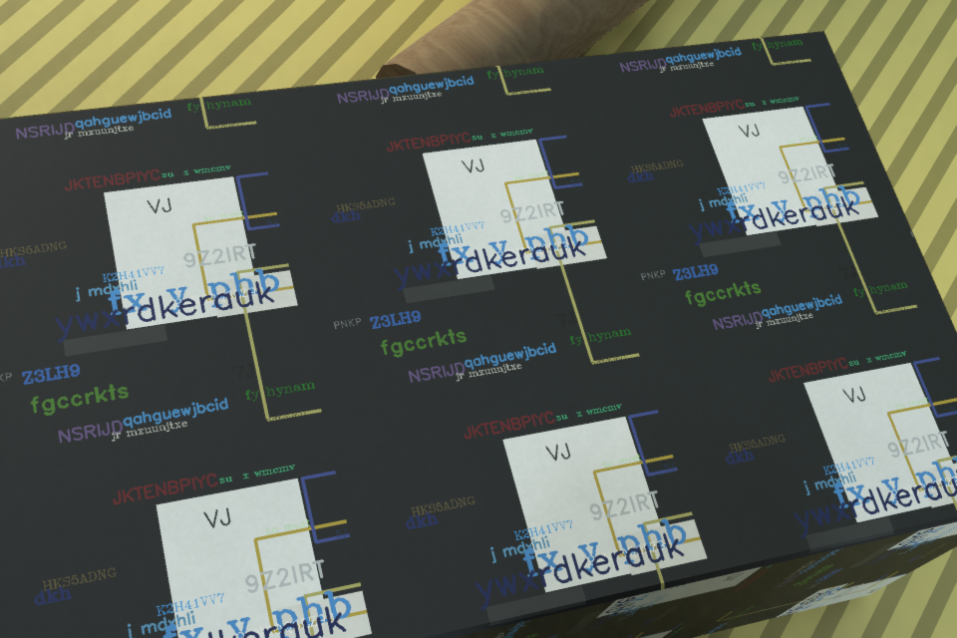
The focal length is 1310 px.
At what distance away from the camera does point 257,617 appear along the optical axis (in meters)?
0.18

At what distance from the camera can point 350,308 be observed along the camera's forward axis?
208 mm

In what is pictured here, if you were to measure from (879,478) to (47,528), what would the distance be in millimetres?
129

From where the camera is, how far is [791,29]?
0.34m

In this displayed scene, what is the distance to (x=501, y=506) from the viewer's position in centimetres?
19.8

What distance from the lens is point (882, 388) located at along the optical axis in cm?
22.0

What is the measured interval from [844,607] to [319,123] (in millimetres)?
146

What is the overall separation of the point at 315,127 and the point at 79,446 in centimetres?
6.7

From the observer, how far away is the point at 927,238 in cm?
31.4

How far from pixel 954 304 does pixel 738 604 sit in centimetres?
11.2

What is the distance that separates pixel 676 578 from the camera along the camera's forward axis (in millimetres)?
198

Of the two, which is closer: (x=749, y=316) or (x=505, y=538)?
(x=505, y=538)

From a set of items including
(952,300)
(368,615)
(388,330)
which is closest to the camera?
(368,615)

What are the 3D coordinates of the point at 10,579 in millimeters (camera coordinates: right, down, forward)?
(-65, 36, 180)

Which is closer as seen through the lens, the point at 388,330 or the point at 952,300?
the point at 388,330

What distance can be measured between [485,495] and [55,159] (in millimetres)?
87

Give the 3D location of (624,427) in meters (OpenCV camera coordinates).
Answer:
(0.023, 0.017, 0.208)

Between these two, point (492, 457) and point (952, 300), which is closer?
point (492, 457)

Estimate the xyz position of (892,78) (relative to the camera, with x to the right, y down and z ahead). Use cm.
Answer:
(10.6, -6.2, 33.4)

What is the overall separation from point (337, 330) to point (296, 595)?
43mm

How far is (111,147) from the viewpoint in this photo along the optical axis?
0.21 metres

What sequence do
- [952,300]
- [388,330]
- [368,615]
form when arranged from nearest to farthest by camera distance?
[368,615] < [388,330] < [952,300]

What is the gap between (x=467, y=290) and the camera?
0.21 meters
